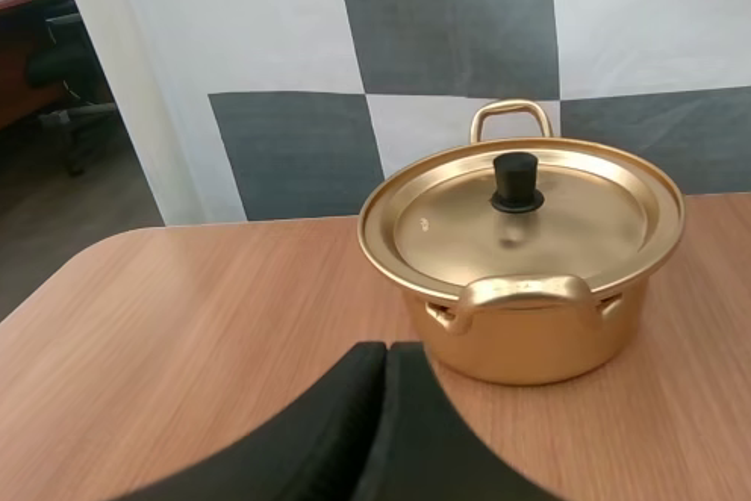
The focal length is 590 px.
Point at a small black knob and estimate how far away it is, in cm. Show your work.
Location: (515, 182)
Edges: (517, 152), (517, 214)
Apparent span = 214 - 152 = 62 px
True span ≈ 3.2 cm
Distance from the camera = focal length · true span / apparent span = 590 · 3.2 / 62 = 30.5 cm
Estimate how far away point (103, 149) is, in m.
2.959
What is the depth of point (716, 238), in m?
0.393
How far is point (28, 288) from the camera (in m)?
1.884
